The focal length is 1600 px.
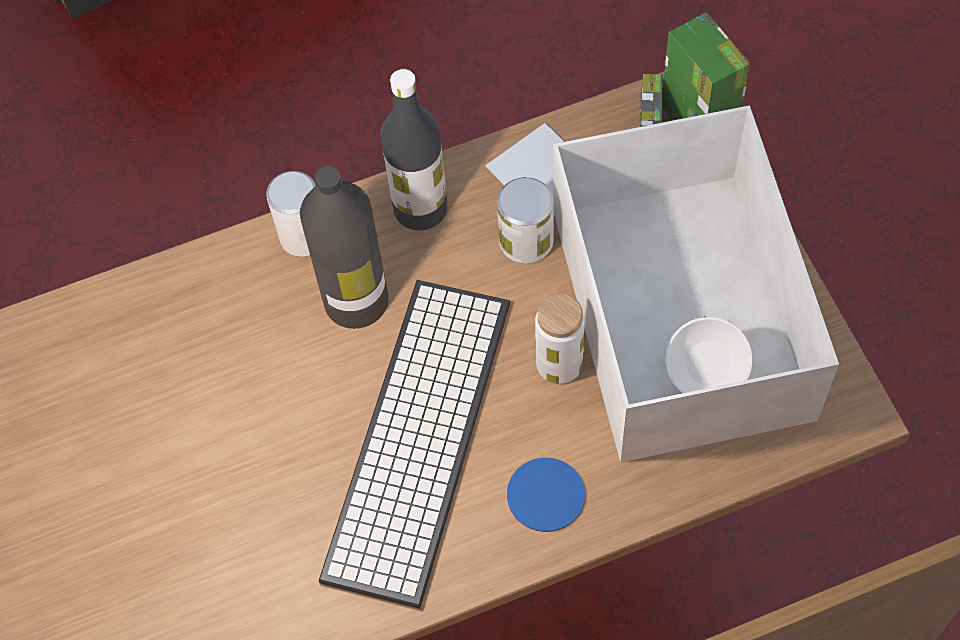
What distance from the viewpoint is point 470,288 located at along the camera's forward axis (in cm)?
216.1

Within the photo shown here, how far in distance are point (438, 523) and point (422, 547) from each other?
0.038 meters

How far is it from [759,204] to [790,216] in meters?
1.073

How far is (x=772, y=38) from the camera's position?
10.987ft

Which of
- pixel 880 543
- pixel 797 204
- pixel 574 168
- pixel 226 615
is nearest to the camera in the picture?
pixel 226 615

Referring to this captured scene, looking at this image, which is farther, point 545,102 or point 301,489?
point 545,102

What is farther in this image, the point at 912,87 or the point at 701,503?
the point at 912,87

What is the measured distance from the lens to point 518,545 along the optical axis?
6.542 ft

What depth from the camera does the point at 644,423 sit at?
194.0 cm

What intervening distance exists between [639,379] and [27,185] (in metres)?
1.661

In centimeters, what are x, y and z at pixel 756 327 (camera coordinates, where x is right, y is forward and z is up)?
(36.5, 211.5, -1.0)

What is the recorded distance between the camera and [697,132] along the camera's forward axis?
6.881ft

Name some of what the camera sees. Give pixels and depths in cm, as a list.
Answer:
- keyboard [415,445]: 204.2 cm
- can [525,220]: 207.8 cm

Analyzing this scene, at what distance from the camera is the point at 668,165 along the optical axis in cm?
215.6

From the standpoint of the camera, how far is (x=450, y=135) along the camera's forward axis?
3270 mm

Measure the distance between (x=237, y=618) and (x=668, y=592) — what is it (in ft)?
3.497

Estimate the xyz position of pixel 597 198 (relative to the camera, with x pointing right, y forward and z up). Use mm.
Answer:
(161, 2194, 166)

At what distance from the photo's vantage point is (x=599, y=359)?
2039 mm
